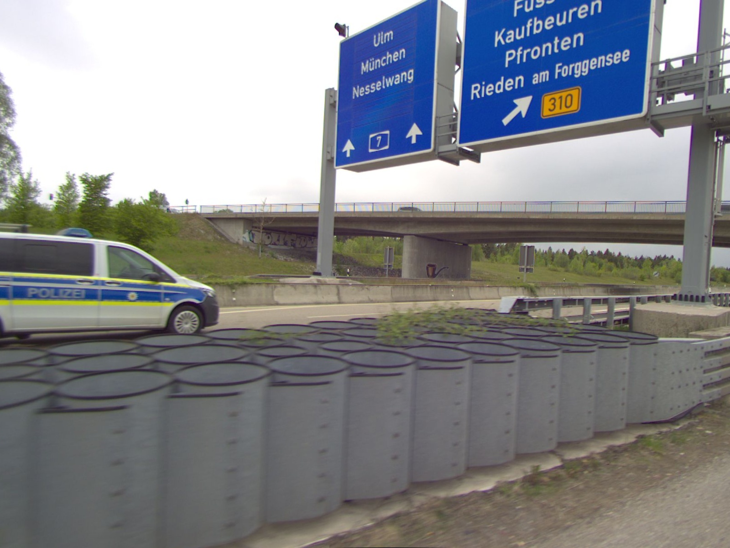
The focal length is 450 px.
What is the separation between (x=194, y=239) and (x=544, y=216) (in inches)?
1651

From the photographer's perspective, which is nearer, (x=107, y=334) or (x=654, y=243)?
(x=107, y=334)

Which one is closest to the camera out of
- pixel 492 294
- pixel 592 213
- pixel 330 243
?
pixel 330 243

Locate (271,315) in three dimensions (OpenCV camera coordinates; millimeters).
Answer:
(-3004, 1300, 14829)

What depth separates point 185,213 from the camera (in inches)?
2571

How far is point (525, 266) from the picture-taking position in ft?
114

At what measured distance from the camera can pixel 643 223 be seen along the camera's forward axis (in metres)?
42.1

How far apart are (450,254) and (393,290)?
116ft

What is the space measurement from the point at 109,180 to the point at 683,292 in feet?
153

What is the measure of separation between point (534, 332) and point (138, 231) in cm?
4505

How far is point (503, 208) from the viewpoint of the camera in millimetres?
46495

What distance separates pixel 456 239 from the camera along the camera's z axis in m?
56.5

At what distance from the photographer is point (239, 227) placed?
6356 centimetres

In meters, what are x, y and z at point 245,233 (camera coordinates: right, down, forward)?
(-16.34, -5.36, 63.19)

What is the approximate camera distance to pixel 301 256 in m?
64.4

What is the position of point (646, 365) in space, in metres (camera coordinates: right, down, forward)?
(2.74, 0.85, 4.19)

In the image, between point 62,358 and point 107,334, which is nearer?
point 62,358

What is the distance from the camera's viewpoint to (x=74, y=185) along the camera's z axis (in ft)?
169

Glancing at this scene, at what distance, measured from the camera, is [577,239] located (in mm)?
54145

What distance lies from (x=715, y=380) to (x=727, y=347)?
1.80ft

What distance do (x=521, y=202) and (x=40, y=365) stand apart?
44.6 m

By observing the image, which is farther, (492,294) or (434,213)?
(434,213)

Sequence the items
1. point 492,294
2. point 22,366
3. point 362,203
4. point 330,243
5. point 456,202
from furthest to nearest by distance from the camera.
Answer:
point 362,203
point 456,202
point 492,294
point 330,243
point 22,366
